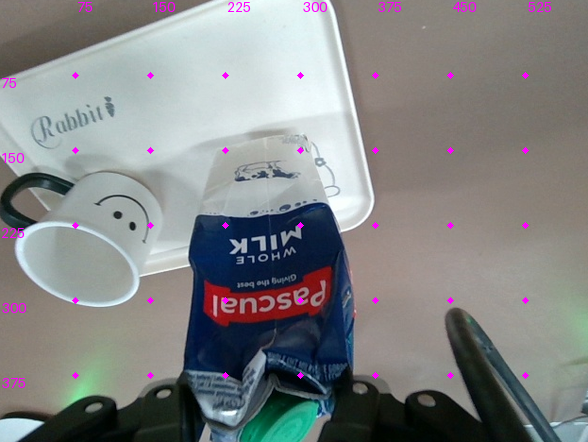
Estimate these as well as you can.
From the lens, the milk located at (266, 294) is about 0.14 m away.
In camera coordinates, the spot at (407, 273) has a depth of 0.42 m.
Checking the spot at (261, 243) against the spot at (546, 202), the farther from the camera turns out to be the spot at (546, 202).
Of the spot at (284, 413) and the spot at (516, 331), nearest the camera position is the spot at (284, 413).
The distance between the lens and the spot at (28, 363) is 0.53 m.
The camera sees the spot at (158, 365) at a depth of 0.53 m.
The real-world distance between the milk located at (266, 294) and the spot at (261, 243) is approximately 0.03 m.
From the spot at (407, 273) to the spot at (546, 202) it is 0.15 m.
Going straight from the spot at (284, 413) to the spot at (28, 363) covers 0.58 m.
